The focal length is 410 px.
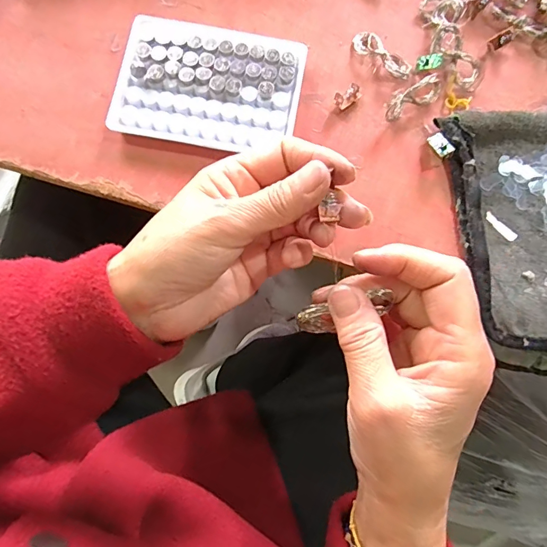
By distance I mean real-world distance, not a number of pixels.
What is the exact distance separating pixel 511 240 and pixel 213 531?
312 millimetres

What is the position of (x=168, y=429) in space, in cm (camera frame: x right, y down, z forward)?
(-9.3, 13.7, 36.1)

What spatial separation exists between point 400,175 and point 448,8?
0.463 feet

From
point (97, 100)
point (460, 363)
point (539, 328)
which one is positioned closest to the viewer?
point (460, 363)

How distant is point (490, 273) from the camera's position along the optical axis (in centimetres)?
27.6

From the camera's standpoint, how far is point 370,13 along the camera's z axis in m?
0.327

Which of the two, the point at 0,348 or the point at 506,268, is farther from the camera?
the point at 506,268

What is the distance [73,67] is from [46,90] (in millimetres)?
27

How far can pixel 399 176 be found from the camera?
11.80 inches

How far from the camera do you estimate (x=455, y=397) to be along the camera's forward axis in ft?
0.568

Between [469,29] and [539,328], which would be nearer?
[539,328]

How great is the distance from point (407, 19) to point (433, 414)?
1.004 ft

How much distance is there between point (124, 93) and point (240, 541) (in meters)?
0.353

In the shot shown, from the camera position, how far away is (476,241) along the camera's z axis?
0.917 feet

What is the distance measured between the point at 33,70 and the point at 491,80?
34.7 cm

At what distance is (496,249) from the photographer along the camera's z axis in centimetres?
28.0

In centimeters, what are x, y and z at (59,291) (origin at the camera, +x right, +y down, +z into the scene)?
(-10.2, 0.9, 19.4)

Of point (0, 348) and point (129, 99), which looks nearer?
point (0, 348)

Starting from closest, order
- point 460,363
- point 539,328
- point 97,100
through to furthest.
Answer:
point 460,363, point 539,328, point 97,100

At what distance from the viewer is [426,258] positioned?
0.597ft

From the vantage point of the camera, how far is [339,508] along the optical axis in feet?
0.812

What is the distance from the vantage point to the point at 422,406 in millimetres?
175

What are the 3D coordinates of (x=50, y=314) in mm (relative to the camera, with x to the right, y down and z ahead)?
(-105, 19, 192)
